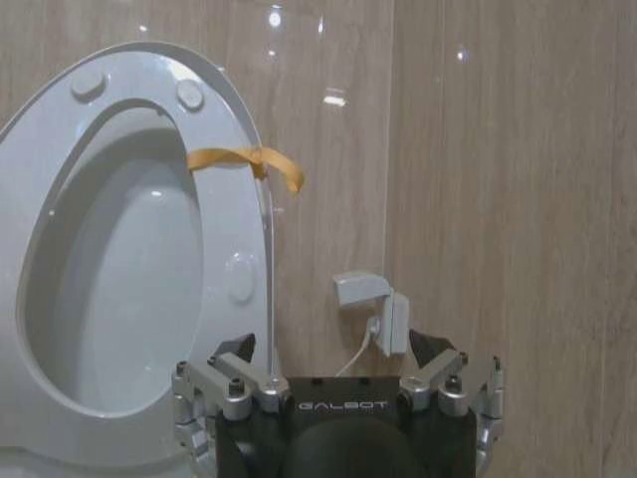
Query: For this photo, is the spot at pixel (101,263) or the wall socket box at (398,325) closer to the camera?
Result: the spot at pixel (101,263)
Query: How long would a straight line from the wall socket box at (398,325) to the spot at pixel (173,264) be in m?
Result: roughly 0.447 meters
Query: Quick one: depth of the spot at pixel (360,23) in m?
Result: roughly 0.816 meters
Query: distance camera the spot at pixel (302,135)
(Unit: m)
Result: roughly 0.789 meters
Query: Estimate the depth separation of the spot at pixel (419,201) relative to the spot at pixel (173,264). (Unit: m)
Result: roughly 0.261 meters
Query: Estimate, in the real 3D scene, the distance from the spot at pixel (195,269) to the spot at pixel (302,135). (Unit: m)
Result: roughly 0.414 meters
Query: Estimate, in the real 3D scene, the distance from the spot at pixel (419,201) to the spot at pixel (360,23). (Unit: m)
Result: roughly 0.377 meters
